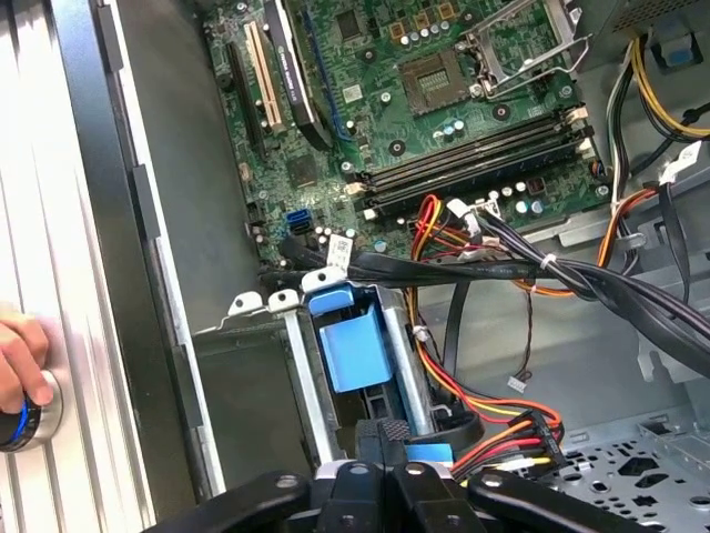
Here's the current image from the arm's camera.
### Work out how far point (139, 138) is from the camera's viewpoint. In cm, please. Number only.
18.4

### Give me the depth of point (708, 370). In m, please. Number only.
0.173

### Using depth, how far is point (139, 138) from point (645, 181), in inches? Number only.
11.9

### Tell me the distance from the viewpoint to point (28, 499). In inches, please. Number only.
14.8

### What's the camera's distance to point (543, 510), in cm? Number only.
9.3

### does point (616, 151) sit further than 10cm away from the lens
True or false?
True

